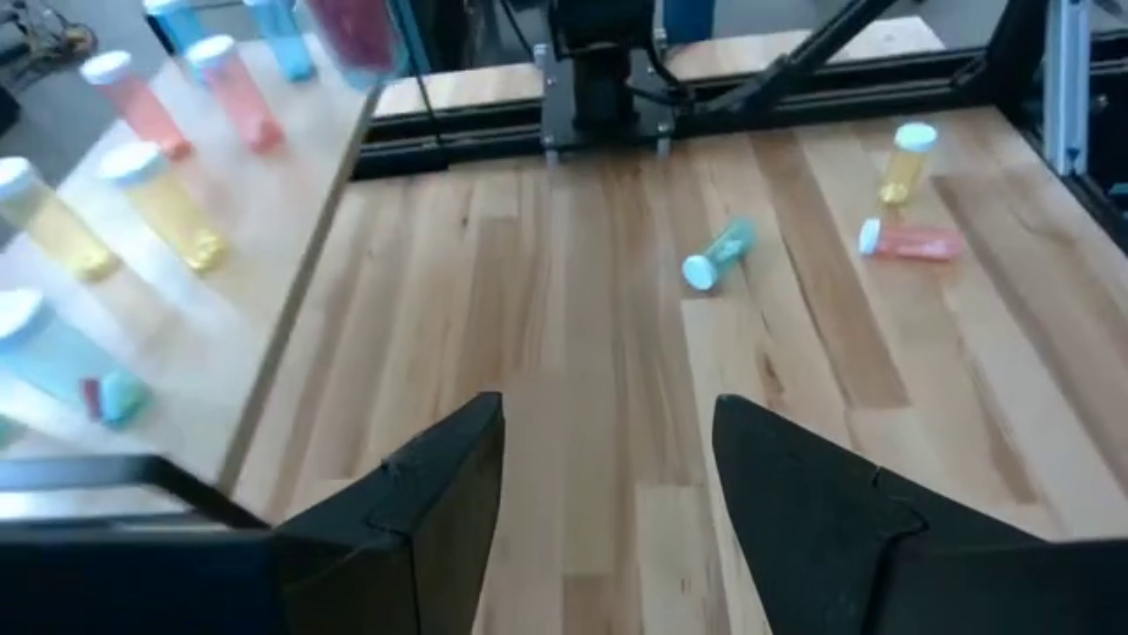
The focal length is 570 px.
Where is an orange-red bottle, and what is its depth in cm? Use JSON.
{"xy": [899, 240], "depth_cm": 41.3}
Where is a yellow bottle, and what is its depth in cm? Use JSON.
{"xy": [32, 209], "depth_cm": 26.6}
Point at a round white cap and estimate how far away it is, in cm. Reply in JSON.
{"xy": [103, 69], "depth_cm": 32.2}
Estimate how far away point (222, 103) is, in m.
0.342
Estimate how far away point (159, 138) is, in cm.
35.5
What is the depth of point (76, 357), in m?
0.214
